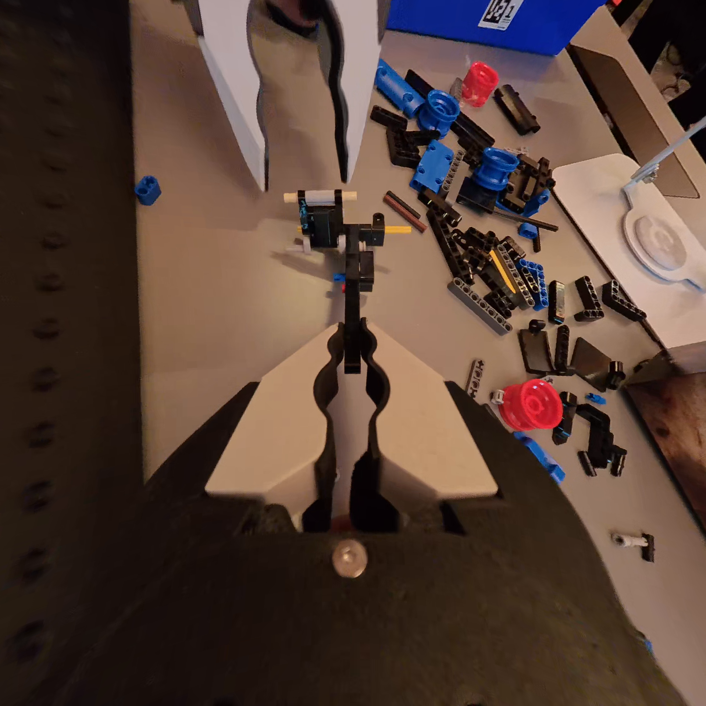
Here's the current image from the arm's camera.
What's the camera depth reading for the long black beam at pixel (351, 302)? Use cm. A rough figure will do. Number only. 15
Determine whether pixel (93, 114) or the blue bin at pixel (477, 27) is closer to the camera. pixel (93, 114)
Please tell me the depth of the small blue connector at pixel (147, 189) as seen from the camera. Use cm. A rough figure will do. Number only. 17
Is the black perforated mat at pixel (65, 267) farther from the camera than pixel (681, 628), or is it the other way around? pixel (681, 628)
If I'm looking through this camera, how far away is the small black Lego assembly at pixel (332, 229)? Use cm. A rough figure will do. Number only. 17
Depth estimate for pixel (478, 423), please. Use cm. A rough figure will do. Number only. 8
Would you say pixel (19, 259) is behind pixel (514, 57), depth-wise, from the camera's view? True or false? false
